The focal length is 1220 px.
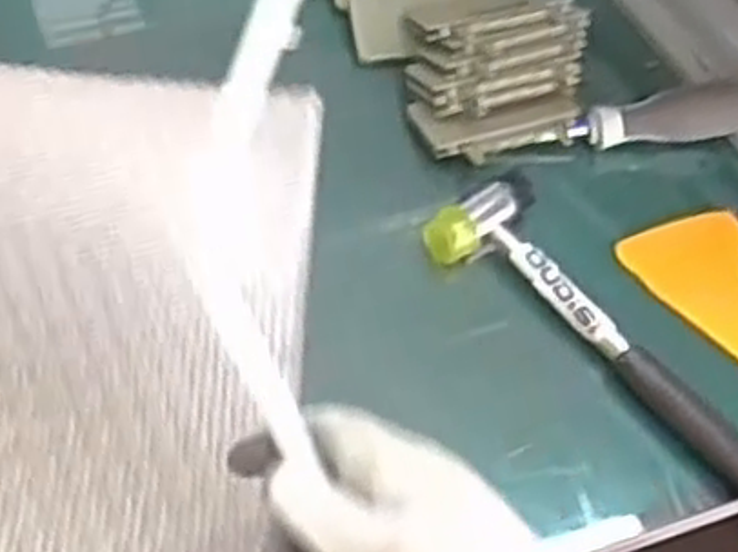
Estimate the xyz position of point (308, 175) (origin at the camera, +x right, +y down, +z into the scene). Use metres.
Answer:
(-0.031, -0.051, 0.621)

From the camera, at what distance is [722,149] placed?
0.701 m

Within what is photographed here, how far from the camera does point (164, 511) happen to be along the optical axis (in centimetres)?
52.5

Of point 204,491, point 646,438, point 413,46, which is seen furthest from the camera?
point 413,46

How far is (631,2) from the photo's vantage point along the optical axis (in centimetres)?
72.9

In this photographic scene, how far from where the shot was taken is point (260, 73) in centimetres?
47.4

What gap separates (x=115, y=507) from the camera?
523 mm

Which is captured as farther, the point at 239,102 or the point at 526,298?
the point at 526,298

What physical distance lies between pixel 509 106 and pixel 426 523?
0.291 m

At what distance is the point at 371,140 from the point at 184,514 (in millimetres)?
241

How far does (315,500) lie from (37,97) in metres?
0.308

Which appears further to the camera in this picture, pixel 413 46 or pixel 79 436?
pixel 413 46

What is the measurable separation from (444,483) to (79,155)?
0.990ft

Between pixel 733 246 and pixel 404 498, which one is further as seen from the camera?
pixel 733 246

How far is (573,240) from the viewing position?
2.567 ft

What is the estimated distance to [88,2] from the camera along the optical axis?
3.704ft

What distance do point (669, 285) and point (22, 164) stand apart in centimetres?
34.0

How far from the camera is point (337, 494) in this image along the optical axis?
448 mm

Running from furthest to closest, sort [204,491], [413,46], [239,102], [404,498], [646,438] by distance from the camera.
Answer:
[413,46], [646,438], [204,491], [239,102], [404,498]

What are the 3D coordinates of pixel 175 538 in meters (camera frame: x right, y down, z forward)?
(-0.084, 0.113, 0.518)

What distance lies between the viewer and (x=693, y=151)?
70.1 cm

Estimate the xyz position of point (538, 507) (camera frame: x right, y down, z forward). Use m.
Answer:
(0.078, 0.107, 0.564)

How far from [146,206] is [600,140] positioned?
0.242 metres
